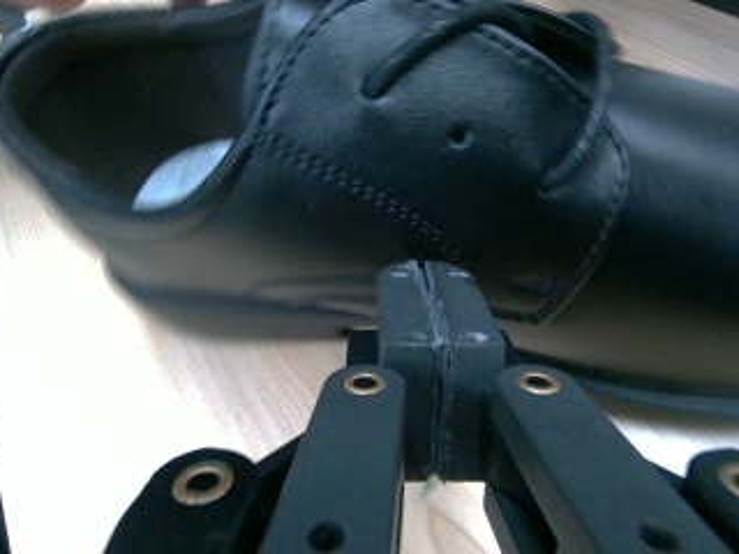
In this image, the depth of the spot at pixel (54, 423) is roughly 0.195 m.
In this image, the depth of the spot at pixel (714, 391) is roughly 0.125 m.
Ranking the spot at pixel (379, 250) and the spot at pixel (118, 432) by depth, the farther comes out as the spot at pixel (118, 432).
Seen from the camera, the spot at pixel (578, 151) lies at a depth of 0.110 m.
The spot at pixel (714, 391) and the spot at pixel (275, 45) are 0.131 m apart.
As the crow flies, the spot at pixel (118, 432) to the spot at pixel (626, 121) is 0.191 m.
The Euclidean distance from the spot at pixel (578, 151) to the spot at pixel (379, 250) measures 0.050 m.
